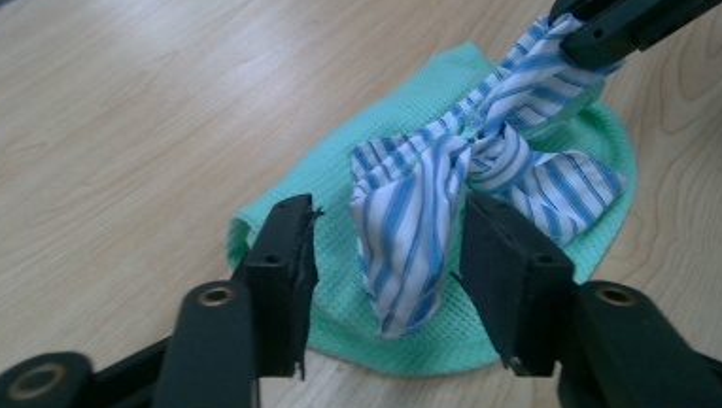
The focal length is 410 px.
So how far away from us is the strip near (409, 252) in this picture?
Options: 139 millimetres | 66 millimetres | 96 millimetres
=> 96 millimetres
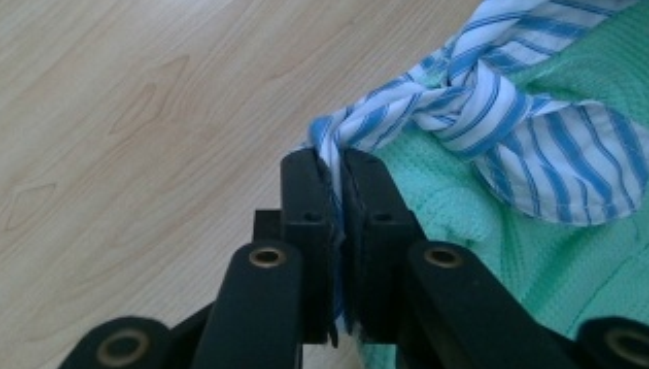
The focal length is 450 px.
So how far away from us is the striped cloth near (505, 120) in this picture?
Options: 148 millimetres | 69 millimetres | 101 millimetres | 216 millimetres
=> 101 millimetres
